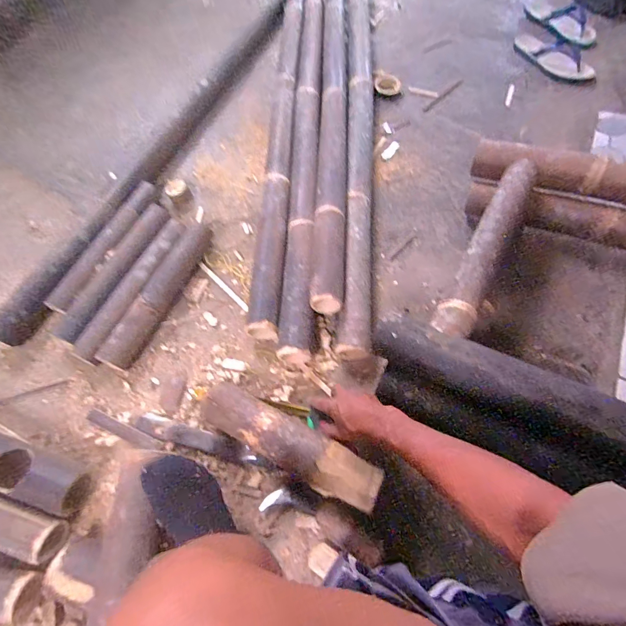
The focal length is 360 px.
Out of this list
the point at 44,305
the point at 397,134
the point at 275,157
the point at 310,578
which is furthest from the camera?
the point at 397,134

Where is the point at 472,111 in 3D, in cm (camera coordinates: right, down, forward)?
(47.8, -60.5, 107.7)

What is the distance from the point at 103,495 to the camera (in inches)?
24.95

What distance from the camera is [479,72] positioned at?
1128 millimetres

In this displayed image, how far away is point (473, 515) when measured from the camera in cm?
37.7

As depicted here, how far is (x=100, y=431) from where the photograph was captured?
0.672m

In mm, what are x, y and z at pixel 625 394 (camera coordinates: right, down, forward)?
(569, 149, 654)

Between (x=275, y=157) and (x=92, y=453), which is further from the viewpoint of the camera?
(x=275, y=157)

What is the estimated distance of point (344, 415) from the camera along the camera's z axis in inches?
21.52

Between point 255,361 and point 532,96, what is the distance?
1.114 meters

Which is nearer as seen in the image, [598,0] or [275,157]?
[275,157]

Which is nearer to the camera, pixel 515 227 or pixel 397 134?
pixel 515 227

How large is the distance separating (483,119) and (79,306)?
1.170 m

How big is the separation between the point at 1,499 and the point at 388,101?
1295 millimetres

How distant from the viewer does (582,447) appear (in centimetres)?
51.2

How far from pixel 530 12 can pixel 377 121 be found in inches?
29.94

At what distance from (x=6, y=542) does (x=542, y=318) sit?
1.019 metres

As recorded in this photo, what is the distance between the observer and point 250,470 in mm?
646

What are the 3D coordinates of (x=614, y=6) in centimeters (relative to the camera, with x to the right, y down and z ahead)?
(100.8, -102.4, 119.9)

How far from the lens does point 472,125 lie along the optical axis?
3.444 feet

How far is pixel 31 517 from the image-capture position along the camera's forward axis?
555 millimetres

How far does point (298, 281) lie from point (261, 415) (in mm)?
282

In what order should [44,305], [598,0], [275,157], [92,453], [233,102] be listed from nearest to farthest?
[92,453] < [44,305] < [275,157] < [233,102] < [598,0]
